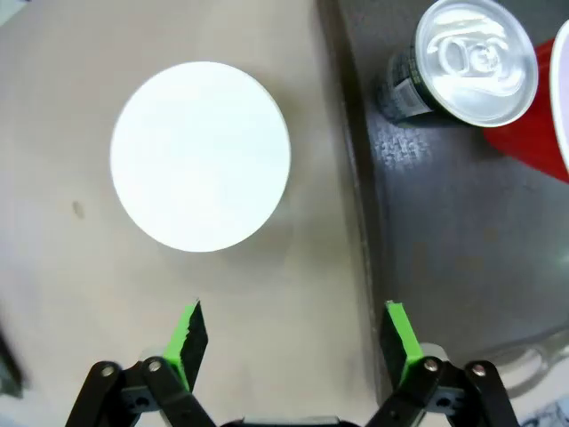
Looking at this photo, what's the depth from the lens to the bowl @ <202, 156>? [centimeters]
18.3cm
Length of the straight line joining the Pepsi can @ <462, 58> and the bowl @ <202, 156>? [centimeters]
14.5cm
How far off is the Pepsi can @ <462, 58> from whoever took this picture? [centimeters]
9.4cm
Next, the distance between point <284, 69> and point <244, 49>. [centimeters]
3.4cm
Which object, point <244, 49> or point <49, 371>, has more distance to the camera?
point <49, 371>
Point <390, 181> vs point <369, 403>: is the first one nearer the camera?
yes
